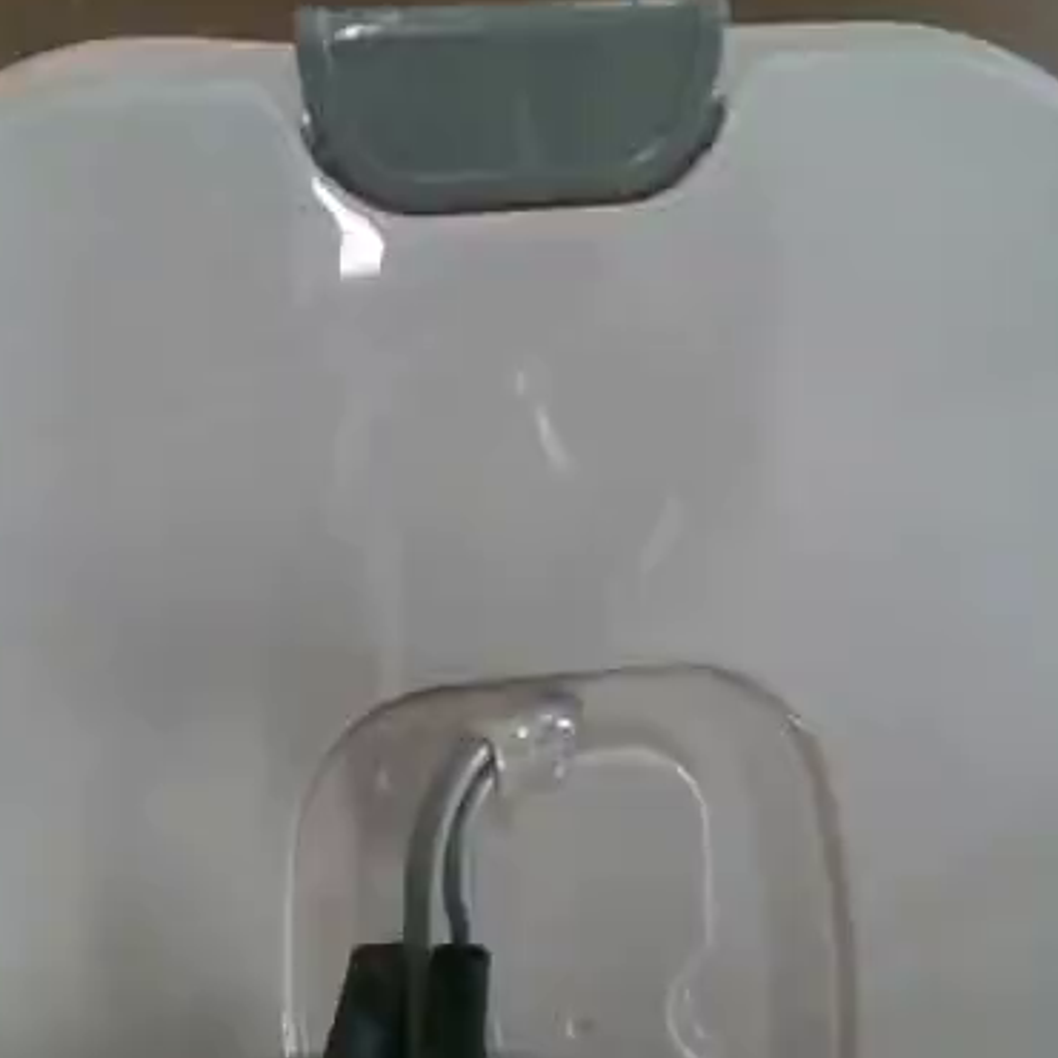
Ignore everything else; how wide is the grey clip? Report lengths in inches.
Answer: 1.2 inches
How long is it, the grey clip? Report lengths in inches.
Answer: 2.5 inches
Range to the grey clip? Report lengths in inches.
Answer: 6.9 inches
